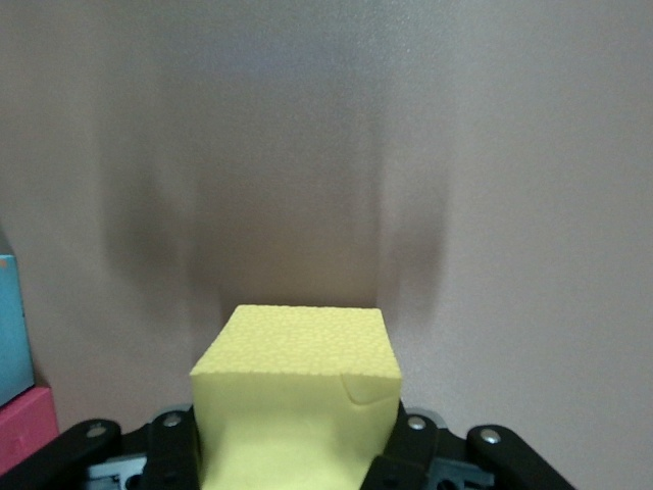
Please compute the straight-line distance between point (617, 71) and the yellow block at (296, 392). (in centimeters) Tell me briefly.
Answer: Going straight from point (617, 71) to the yellow block at (296, 392) covers 16.8 centimeters.
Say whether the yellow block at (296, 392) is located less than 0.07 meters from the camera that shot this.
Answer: nope
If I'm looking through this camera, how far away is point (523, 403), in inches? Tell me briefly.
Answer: The camera is separated from point (523, 403) by 7.0 inches.
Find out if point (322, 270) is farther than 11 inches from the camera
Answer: nope
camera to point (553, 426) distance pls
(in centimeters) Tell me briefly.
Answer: Seen from the camera, point (553, 426) lies at a depth of 17.9 centimeters.
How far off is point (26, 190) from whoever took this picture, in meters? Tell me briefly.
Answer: The camera is separated from point (26, 190) by 0.165 meters.
